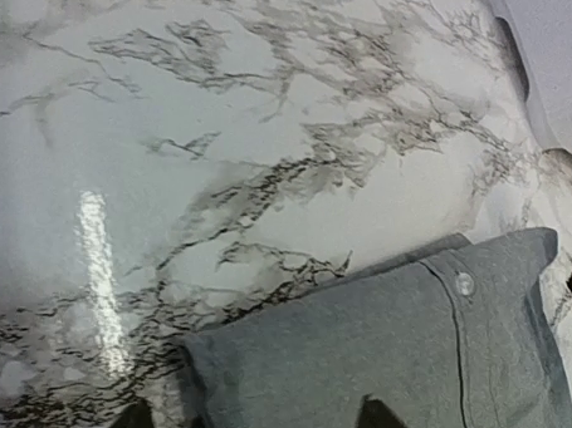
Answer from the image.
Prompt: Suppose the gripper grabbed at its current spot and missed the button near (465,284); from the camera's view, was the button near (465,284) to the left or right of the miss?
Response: right

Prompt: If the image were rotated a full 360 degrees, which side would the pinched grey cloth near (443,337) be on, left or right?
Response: right

